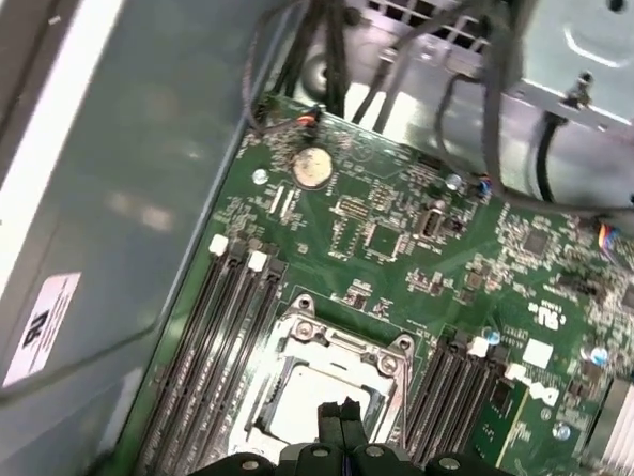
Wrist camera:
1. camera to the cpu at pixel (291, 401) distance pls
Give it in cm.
21.1
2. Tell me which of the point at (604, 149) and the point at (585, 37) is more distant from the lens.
point at (604, 149)
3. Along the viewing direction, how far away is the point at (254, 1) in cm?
16.9
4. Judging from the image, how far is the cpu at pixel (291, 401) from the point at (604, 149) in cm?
21.9
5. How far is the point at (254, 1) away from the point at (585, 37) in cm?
12.0
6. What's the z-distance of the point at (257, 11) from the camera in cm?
17.6
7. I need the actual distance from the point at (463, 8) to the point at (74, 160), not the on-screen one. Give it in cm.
18.2
